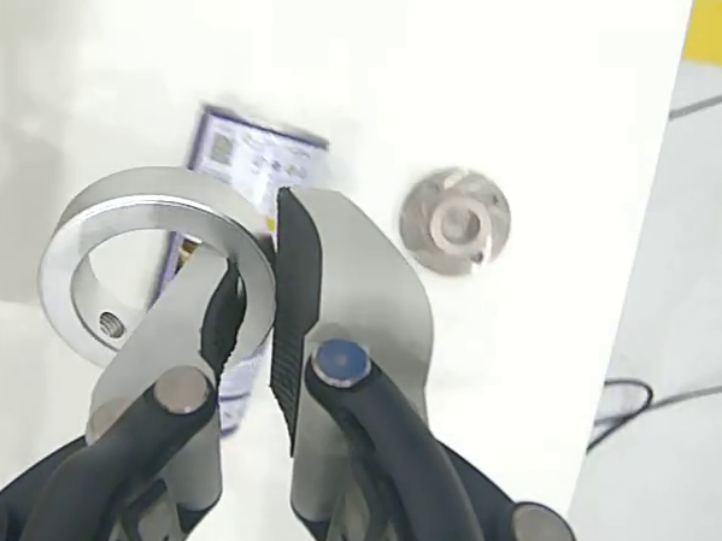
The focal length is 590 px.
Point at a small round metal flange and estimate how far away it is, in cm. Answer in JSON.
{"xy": [455, 221], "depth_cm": 31.2}
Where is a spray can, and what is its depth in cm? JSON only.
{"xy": [257, 156], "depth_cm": 26.0}
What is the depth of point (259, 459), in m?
0.340
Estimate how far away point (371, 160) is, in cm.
31.7
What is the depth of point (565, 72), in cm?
30.2
